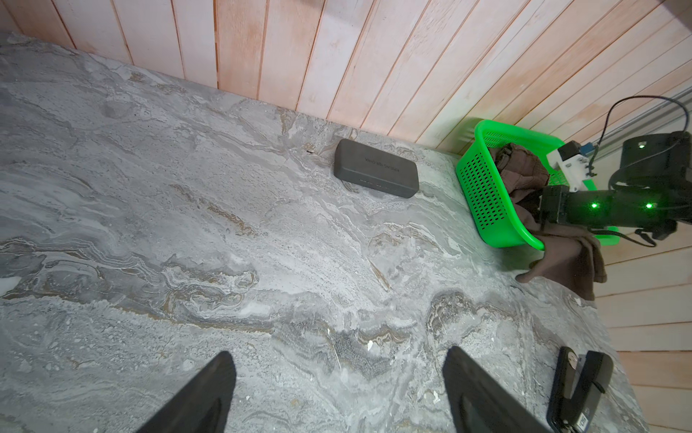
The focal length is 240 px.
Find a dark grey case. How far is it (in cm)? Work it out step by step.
Location: (368, 167)
Edge pixels: (334, 156), (418, 180)
Apparent size = √((418 − 334)² + (180 − 156)²) = 87 px
Real size ≈ 16.1 cm
Depth = focal length × real size ÷ apparent size = 240 × 16.1 ÷ 87 = 44.4 cm
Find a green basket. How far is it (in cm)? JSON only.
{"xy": [503, 230], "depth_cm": 44.7}
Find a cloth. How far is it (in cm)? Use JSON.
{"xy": [573, 265], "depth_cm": 44.8}
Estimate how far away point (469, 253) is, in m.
0.474
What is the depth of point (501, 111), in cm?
52.7
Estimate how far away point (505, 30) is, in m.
0.389
